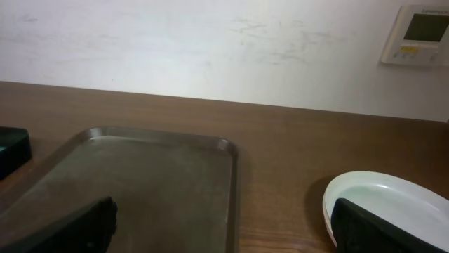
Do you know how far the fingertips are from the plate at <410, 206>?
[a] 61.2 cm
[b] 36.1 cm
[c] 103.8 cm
[b]
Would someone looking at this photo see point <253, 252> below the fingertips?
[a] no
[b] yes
[b]
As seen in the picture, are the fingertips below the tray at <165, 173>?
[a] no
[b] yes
[b]
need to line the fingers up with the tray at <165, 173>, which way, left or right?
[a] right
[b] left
[b]
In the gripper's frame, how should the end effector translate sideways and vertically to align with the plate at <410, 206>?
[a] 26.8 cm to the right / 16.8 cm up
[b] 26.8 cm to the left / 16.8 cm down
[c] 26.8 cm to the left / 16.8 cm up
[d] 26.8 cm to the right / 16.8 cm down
[d]
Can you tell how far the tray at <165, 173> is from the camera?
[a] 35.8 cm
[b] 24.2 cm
[a]
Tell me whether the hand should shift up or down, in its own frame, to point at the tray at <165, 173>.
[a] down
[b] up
[a]
